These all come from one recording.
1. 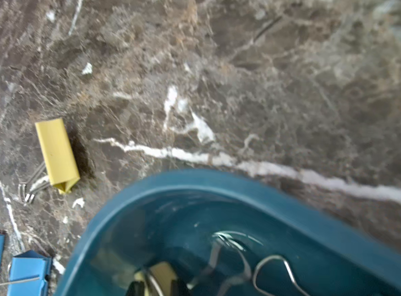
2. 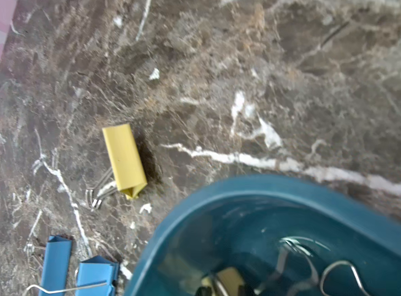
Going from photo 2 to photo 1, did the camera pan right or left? right
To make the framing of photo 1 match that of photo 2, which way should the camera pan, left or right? left
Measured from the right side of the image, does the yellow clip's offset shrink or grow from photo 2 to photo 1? grow
